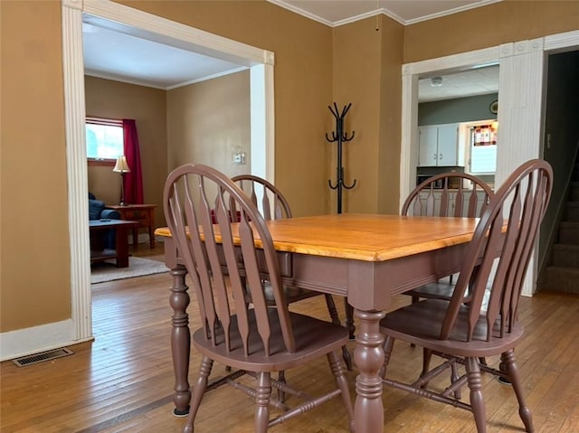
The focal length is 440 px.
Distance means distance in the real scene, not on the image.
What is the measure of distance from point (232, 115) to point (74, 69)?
3556 millimetres

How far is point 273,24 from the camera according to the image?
3.62 meters

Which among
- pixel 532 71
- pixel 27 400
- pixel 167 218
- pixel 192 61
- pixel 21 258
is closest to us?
pixel 167 218

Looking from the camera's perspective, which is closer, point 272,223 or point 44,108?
point 272,223

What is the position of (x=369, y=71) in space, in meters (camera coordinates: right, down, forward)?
(0.72, -1.30, 3.92)

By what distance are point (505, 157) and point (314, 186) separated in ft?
5.40

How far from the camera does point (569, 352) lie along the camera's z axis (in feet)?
7.61

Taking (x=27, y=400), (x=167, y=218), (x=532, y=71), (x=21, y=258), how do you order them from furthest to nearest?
1. (x=532, y=71)
2. (x=21, y=258)
3. (x=27, y=400)
4. (x=167, y=218)

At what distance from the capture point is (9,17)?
87.0 inches

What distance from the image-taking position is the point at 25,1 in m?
2.26

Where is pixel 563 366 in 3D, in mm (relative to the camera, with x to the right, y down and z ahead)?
(1343, 737, 2146)

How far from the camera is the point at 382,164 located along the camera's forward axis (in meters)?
3.98

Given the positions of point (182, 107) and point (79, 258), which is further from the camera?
point (182, 107)

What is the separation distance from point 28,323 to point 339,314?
188 centimetres

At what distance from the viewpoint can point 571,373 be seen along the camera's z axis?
2064 mm

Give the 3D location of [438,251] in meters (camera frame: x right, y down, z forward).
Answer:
(0.46, 0.11, 1.35)

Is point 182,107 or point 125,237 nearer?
point 125,237

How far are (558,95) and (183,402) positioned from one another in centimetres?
429

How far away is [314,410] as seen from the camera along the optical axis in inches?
68.2

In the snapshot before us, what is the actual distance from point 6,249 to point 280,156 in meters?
2.18

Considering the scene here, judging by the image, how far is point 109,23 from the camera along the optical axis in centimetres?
261

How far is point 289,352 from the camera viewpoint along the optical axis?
1271mm

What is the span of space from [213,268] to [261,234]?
0.73ft
